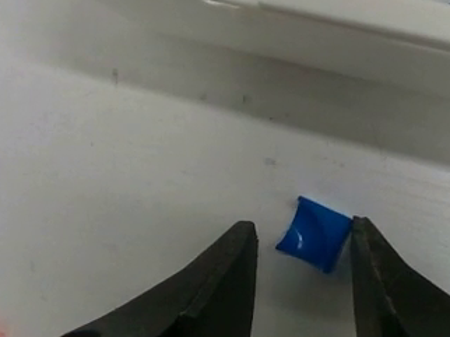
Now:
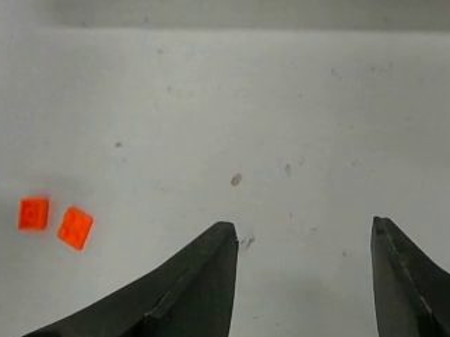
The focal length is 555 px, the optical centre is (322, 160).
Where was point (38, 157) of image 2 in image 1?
[11, 293]
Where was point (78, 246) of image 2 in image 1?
out of view
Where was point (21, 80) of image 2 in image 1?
out of view
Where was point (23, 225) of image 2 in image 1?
out of view
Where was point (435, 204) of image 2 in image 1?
out of view
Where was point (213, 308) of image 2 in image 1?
on the gripper
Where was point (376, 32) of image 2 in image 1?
out of view
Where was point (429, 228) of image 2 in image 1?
out of view
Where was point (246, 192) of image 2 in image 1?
out of view
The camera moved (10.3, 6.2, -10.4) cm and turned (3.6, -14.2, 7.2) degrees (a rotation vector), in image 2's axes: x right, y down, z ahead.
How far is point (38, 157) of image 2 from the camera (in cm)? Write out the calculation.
Match in image 1: (11, 293)
Lens distortion: small
Without the rotation = (11, 293) rotated by (-3.6, 14.2, -7.2) degrees = (188, 343)
Parallax in y = 343 - 157 = 186 px
Pixels from centre = 343 - 160 = 183 px
Depth = (focal length * move down - pixels from centre * move ahead) / parallax = (555 * 6.2 - 183 * (-10.4)) / 186 = (3441 - (-1903.2)) / 186 = 5344.2 / 186 = 28.7 cm
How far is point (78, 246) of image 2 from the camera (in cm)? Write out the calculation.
Match in image 1: out of view, so can't triangulate
Depth by eye ≈ 26.2 cm
